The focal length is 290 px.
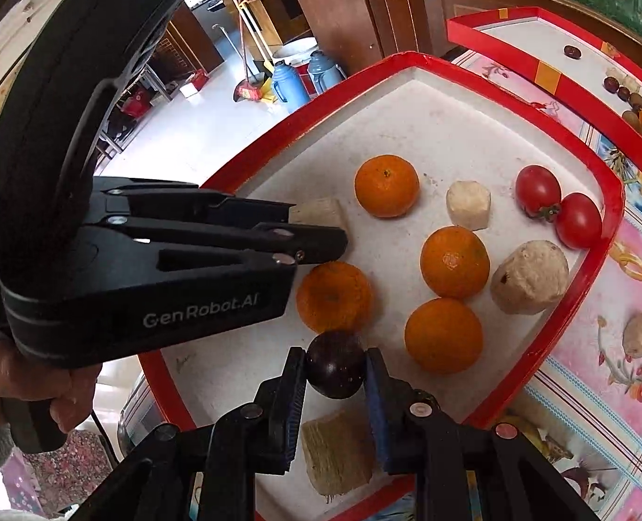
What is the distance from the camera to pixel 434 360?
0.357ft

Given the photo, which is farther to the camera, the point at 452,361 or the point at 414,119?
the point at 414,119

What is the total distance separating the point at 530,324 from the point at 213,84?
124.36 inches

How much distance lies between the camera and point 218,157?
1648 millimetres

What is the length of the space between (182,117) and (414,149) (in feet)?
9.11

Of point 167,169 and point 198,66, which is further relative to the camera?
point 198,66

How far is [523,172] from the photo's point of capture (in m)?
0.13

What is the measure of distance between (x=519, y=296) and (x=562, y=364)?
53 millimetres

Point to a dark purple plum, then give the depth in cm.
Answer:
(336, 365), 10.7 cm

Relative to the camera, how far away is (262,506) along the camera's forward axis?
111 mm

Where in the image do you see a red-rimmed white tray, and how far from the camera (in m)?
(573,269), 0.118 m

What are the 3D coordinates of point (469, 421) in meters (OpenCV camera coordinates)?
(0.066, 0.071, 0.101)

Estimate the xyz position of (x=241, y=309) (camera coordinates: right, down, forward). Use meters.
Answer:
(-0.020, 0.012, 0.071)

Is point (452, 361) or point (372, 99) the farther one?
point (372, 99)

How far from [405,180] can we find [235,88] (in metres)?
2.34

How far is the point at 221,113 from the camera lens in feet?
6.42

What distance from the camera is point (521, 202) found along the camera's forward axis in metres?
0.13

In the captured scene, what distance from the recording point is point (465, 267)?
4.51 inches

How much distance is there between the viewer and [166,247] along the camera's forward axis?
6.4cm
